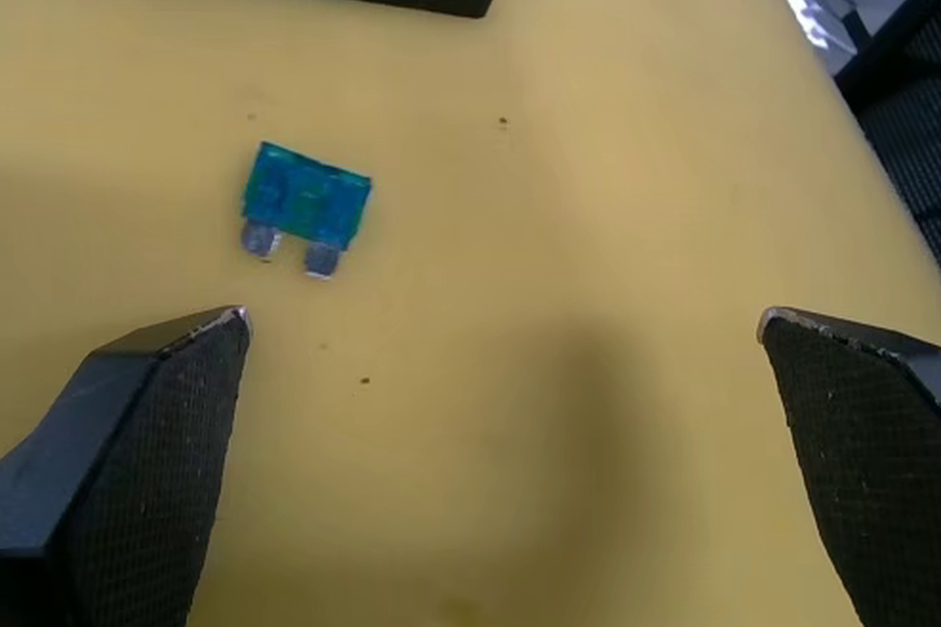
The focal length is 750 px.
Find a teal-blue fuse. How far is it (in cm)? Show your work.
Position in the image: (305, 199)
Edge pixels: (244, 193), (357, 231)
Size in pixels = sqrt((357 - 244)**2 + (231 - 193)**2) = 119 px
Physical size ~ 1.8 cm
Distance = focal length * physical size / size in pixels = 750 * 1.8 / 119 = 11.3 cm
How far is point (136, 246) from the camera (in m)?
0.106
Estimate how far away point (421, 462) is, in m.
0.105
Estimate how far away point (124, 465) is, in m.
0.066
